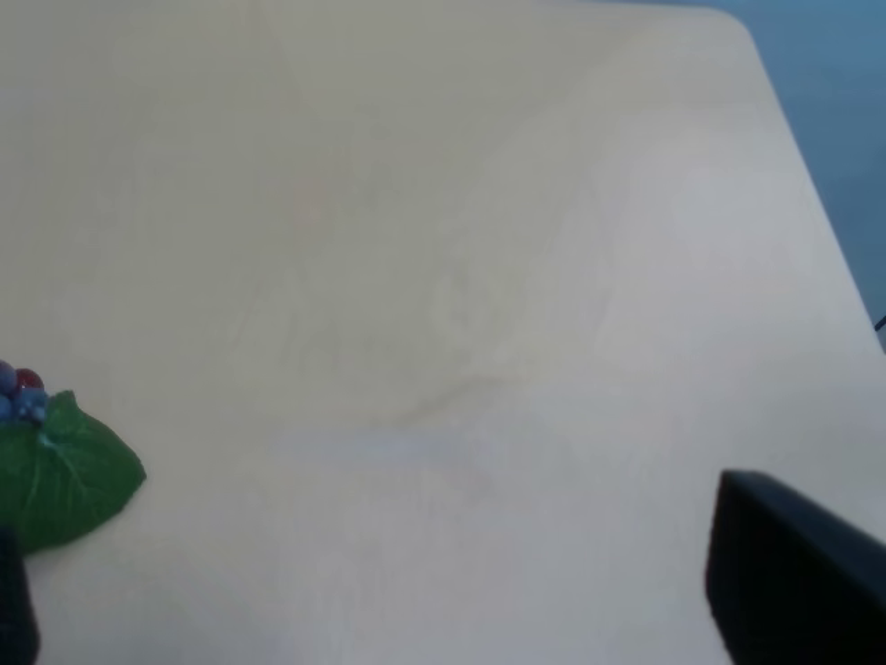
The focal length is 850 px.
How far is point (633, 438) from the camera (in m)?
0.416
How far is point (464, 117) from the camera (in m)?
0.535
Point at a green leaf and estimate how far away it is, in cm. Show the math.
Position in the image: (62, 471)
Opposite edges: (22, 423), (96, 528)
Span in the image = sqrt((96 - 22)**2 + (528 - 423)**2) = 128 px
True span ~ 5.4 cm
Distance = focal length * true span / span in the image = 850 * 5.4 / 128 = 35.9 cm
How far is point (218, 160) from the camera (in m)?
0.500
